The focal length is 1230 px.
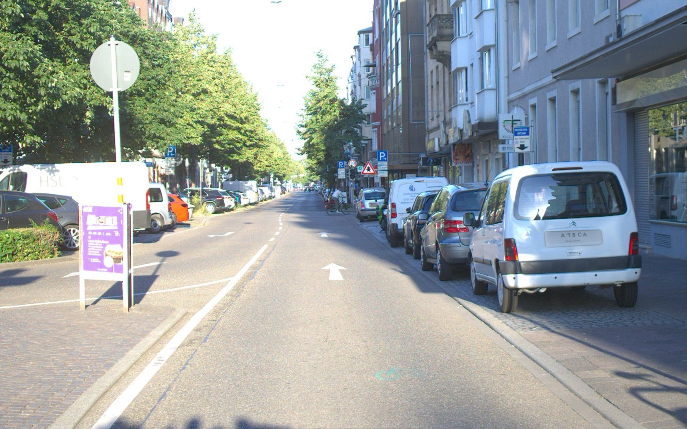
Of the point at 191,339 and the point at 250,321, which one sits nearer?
the point at 191,339

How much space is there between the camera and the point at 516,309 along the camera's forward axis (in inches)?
579

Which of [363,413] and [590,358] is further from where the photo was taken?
[590,358]

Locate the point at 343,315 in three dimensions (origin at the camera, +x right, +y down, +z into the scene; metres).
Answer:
(0.03, 1.30, 15.28)

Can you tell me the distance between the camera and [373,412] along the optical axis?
869 cm

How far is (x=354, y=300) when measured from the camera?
17.3 metres

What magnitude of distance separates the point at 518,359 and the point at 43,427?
4995 mm

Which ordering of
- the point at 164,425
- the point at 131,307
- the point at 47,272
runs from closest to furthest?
the point at 164,425 < the point at 131,307 < the point at 47,272

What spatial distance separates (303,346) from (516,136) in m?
26.3

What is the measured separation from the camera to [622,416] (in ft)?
28.2

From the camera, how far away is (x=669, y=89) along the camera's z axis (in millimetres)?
22565

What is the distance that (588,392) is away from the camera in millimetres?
9545

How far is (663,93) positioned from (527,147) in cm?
1190

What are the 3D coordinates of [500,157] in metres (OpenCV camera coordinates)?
(5.86, -1.93, 45.06)

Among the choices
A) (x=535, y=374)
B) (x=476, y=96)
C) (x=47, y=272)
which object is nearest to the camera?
(x=535, y=374)

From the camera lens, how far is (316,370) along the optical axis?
10.5 m

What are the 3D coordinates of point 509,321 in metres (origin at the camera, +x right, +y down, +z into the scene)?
(1.99, 1.30, 14.43)

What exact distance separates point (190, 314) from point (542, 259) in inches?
165

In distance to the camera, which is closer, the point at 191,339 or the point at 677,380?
the point at 677,380

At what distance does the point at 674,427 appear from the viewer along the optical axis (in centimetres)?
810

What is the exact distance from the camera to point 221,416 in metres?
8.37

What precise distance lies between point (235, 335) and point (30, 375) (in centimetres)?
349

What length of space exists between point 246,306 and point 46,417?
8310 mm
